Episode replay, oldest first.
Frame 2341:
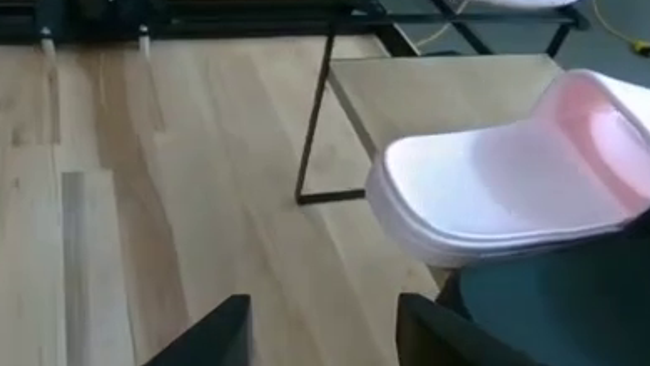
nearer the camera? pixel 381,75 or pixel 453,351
Pixel 453,351.

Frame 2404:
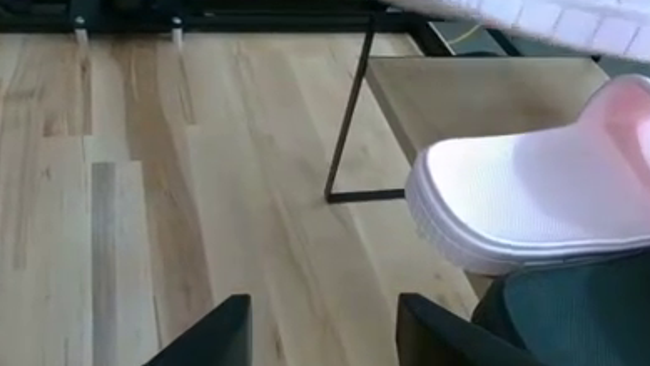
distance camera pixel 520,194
27.4 cm.

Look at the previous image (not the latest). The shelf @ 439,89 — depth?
39.8 cm.

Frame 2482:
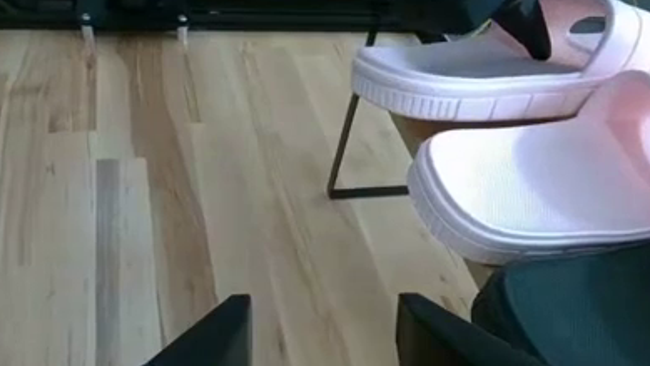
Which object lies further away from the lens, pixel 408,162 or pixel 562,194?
Pixel 408,162.

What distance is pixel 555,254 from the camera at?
25.2 cm.

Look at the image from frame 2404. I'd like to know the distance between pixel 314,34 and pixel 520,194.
48.2 cm.

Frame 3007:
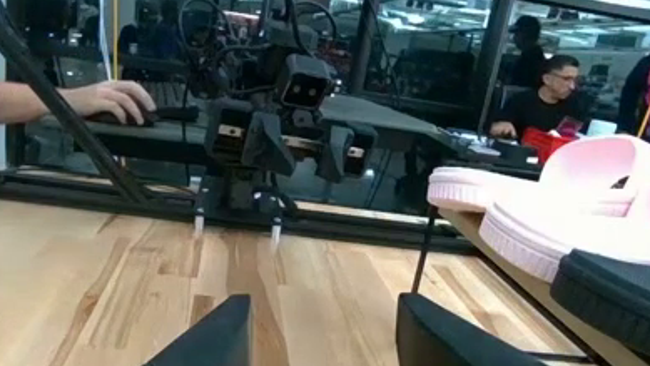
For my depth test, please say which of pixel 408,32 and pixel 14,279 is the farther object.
Pixel 408,32.

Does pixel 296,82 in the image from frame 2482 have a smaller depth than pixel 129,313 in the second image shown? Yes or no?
No.

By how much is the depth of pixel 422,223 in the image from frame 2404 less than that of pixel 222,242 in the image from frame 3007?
41.5 cm.

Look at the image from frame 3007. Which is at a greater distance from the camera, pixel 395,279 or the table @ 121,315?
Pixel 395,279.

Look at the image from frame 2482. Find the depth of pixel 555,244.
25.3 cm.

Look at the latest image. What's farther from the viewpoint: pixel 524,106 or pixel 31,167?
Pixel 524,106.

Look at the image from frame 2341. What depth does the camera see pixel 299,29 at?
71.6 cm.

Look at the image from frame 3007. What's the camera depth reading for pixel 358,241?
78.7 cm.

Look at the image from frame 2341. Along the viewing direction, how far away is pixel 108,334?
36.6 cm.

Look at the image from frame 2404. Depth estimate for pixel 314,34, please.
70.2 cm.

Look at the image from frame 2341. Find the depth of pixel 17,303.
36.9 cm.

